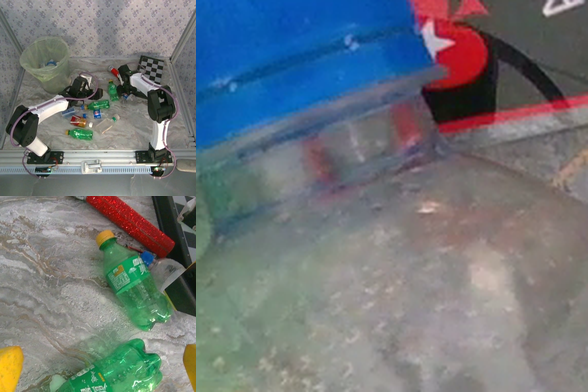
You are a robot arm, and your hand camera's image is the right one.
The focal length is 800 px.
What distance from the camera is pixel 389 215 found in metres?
0.08

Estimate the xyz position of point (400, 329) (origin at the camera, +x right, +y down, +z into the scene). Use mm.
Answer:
(1, 12, 72)

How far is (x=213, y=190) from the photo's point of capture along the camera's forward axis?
84 mm

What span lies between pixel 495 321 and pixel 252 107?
3.0cm

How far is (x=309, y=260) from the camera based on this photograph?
77 mm

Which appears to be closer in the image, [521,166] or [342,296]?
[342,296]

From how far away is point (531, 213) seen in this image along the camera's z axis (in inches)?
3.14

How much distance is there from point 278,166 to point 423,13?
0.130ft

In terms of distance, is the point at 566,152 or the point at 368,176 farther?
the point at 566,152

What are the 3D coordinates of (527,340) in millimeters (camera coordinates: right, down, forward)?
(13, 13, 72)

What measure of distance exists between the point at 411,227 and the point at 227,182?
0.02m

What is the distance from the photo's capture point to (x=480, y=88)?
0.11 meters

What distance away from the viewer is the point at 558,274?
7.5 centimetres

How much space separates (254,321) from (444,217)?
0.82 inches

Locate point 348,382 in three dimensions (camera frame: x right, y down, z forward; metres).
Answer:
(-0.004, 0.017, 0.072)

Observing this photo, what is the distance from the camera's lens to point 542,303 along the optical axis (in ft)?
0.24

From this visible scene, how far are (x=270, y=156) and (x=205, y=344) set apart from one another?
20 millimetres

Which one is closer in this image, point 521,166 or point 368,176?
point 368,176

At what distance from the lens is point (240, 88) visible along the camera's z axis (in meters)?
0.08

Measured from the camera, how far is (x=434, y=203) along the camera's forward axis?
0.08 meters
